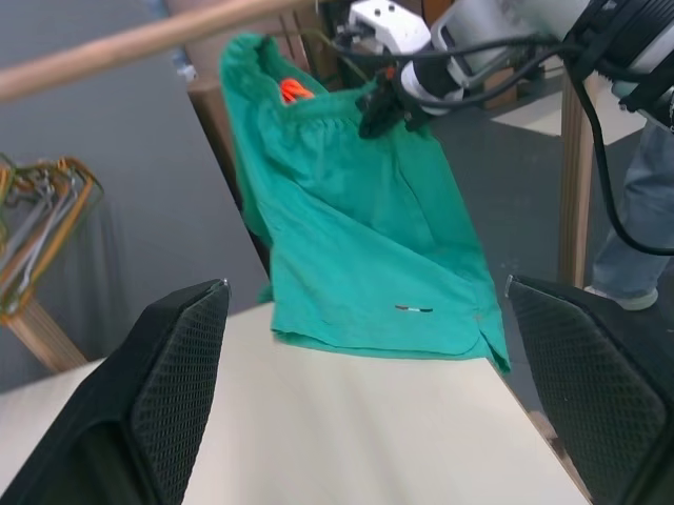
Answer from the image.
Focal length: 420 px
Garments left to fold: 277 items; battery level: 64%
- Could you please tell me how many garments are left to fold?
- 277 items
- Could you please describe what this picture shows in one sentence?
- A robot arm is holding up a pair of green shorts at the edge of a white table, with the dark jaws of a gripper in the foreground and a bunch of hangers on the left.
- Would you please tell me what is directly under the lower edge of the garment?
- A white tabletop
- distance camera the shorts located at <348, 241>
(in inches) Reply in plain English.
- The camera's distance to the shorts located at <348, 241> comes out to 18.5 inches.
- Quick one: depth of the spot at pixel <309, 155>? (in inches) Reply in plain English.
- The spot at pixel <309, 155> sits 18.0 inches from the camera.
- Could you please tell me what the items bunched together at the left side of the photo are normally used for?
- Hanging up clothes
- Determine the distance from the spot at pixel <178, 435> to the shorts located at <348, 241>. (in inches) Reply in plain English.
- The shorts located at <348, 241> lie at a distance from the spot at pixel <178, 435> of about 15.8 inches.
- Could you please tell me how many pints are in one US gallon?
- 8 pints
